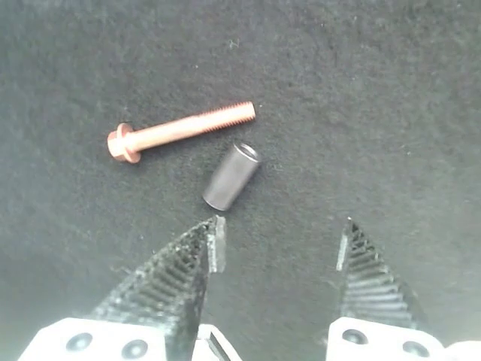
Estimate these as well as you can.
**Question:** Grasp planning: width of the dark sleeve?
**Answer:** About 1.6 centimetres.

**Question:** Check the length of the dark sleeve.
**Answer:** About 3.7 centimetres.

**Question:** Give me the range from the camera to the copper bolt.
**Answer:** About 16.7 centimetres.

